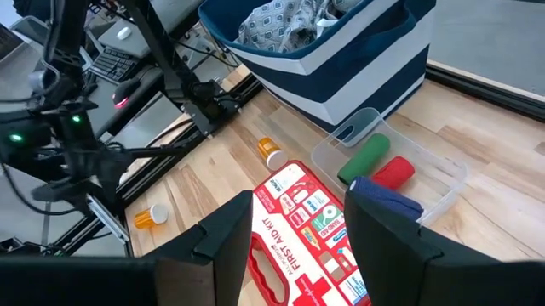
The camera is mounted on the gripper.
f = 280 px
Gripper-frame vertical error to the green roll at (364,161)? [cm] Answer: down by 12.0 cm
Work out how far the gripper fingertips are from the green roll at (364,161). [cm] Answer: 38.8 cm
